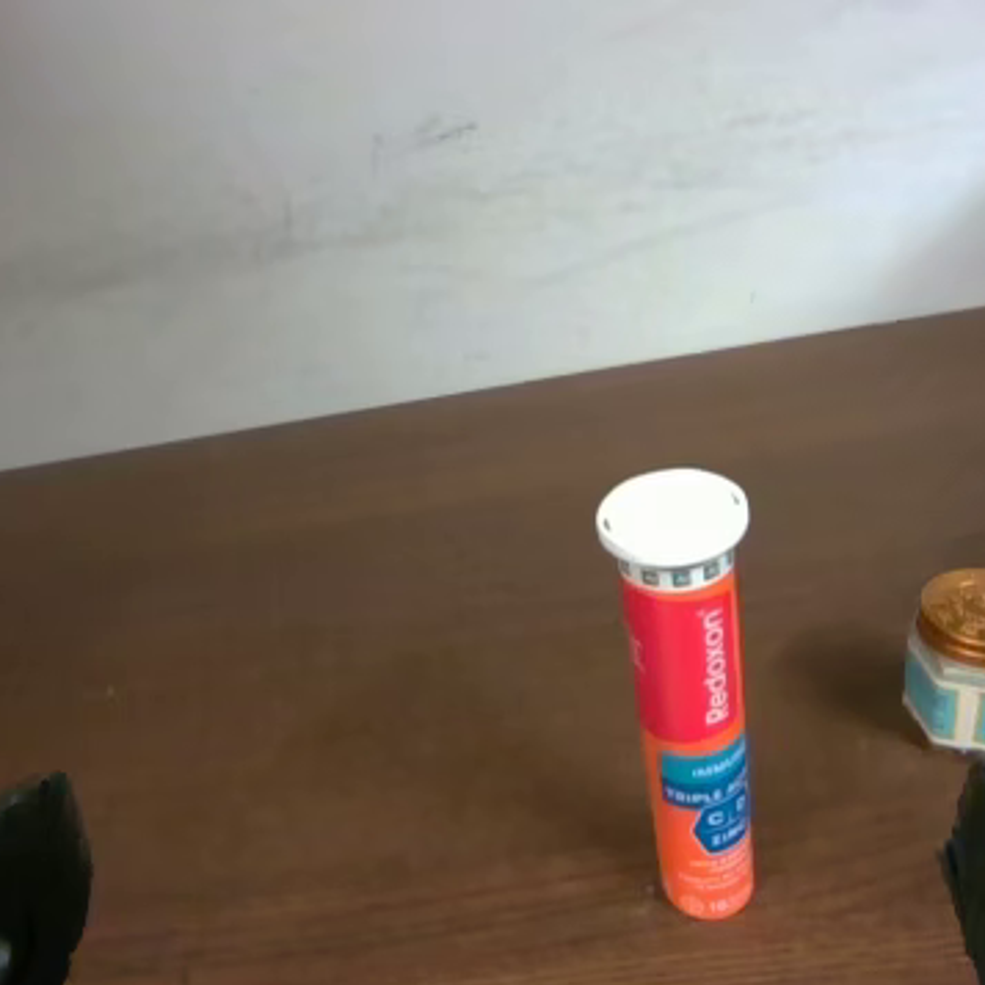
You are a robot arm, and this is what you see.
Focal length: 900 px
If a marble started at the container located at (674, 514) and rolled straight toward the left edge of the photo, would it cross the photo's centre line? yes
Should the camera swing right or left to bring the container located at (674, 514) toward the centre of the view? right
